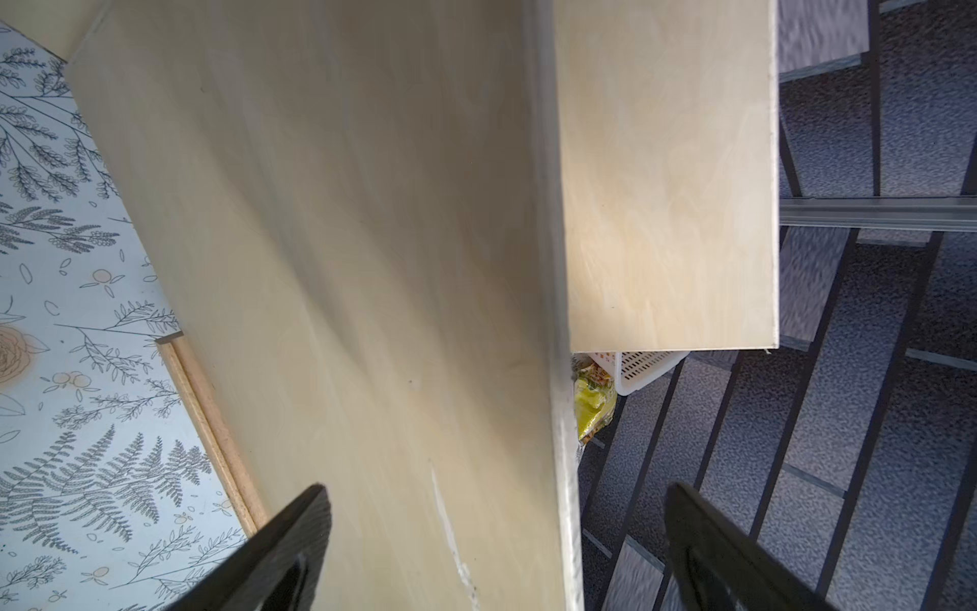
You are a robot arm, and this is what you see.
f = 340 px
How far ahead of your fingertips is the wooden easel strip @ (x=208, y=423), counting only the way the gripper faces (millimeters)? Leave out the unit. -> 141
Along the direction of approach, how far does the plywood board @ (x=666, y=73) lie ahead of the tips (millimeters)? Leave out the unit. -> 127
In image terms, is the plywood board @ (x=666, y=73) left of the end effector? Write 1 for yes and 0 for no. -> 0
Lateral offset, tool tip to the wooden easel strip @ (x=208, y=423) (millimeters)? -> left by 227
